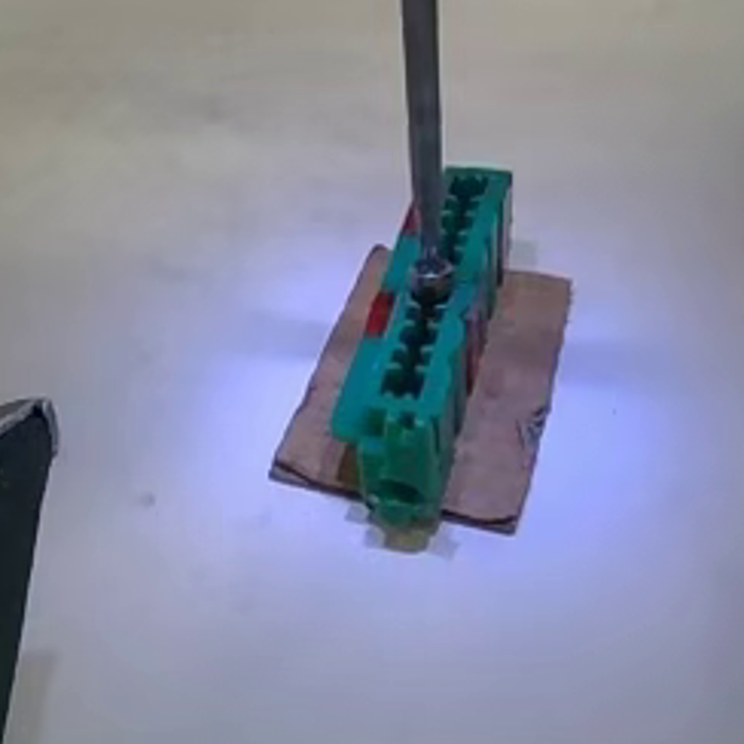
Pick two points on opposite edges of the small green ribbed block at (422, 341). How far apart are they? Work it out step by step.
True size ≈ 1.2 cm
Endpoints: (366, 327), (475, 356)
Size in pixels = √((475 - 366)² + (356 - 327)²) = 113 px
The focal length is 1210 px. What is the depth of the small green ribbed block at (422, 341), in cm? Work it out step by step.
Depth = focal length × true size / size in pixels = 1210 × 1.2 / 113 = 12.8 cm
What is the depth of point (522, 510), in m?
0.126
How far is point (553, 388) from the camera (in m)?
0.137
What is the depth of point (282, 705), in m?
0.110
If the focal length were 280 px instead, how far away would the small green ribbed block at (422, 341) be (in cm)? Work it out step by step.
Depth = focal length × true size / size in pixels = 280 × 1.2 / 113 = 3.0 cm
